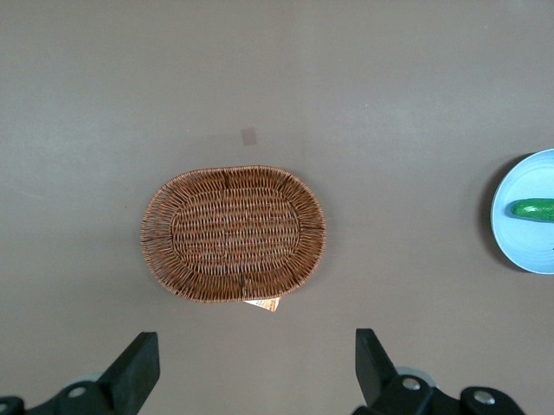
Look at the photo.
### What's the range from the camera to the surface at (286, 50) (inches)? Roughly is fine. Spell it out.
twenty-two inches

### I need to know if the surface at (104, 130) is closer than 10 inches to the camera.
no

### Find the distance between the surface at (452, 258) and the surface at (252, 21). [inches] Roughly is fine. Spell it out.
twenty-one inches

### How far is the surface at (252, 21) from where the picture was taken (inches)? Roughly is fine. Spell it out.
twenty-one inches

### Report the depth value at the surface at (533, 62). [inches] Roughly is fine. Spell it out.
twenty-two inches

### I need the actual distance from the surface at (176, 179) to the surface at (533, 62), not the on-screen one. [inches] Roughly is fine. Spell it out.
twenty-five inches

